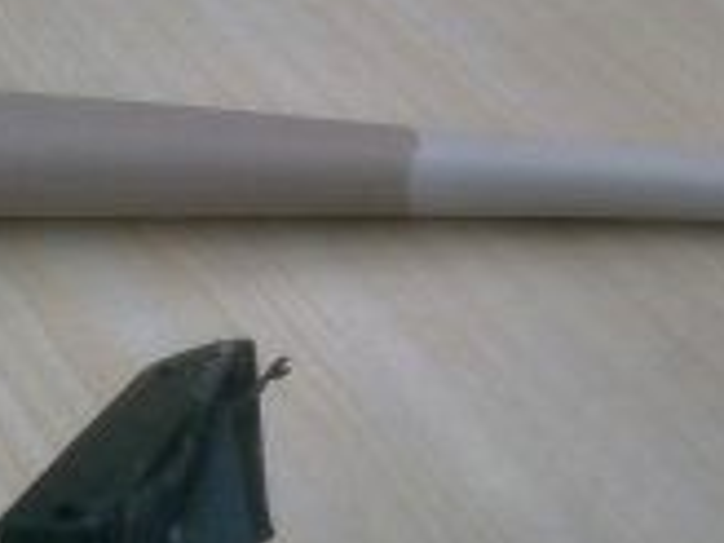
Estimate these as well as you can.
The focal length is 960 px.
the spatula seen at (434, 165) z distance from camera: 15.8 cm
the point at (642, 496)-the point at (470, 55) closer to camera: the point at (642, 496)
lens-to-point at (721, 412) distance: 14.7 cm
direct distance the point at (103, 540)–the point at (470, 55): 13.7 cm
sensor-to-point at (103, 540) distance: 6.6 cm
